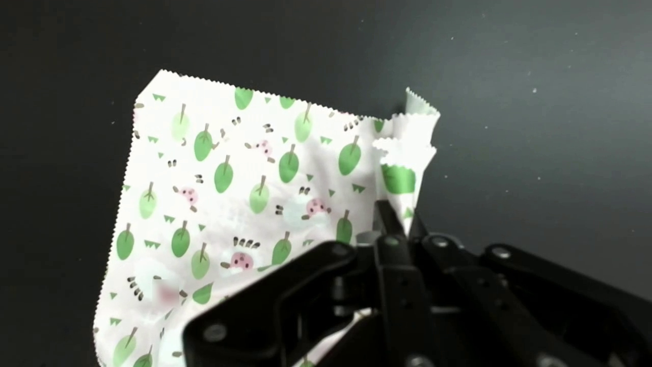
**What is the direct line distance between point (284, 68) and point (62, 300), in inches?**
8.7 inches.

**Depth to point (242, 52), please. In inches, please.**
9.4 inches.

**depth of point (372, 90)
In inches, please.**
9.0 inches.

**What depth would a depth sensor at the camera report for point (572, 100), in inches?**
8.5 inches.

